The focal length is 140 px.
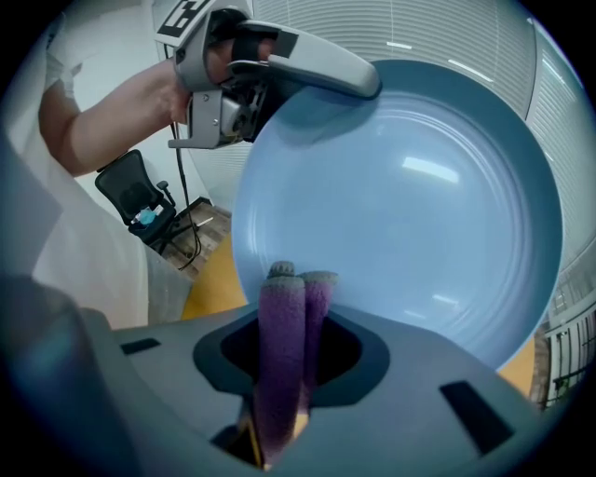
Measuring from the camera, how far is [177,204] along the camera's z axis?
132.6 cm

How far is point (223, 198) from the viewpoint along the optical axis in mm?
1381

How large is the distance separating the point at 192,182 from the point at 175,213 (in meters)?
0.714

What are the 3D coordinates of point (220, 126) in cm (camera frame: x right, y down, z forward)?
(-6.6, -9.5, 9.5)

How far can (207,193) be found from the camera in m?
1.489

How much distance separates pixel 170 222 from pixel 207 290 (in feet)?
3.684

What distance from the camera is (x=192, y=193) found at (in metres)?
1.540

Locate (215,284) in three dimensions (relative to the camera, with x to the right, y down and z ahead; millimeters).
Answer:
(-164, 102, 256)

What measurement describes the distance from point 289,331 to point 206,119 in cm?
17.5

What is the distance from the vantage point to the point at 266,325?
0.237 ft

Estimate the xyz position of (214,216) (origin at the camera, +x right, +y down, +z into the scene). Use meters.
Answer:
(-0.916, -0.205, 1.449)

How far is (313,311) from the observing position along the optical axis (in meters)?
0.076

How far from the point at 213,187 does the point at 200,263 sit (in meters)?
0.795

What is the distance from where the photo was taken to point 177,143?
102 millimetres

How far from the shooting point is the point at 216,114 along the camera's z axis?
88mm

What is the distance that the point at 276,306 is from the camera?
7.1 cm
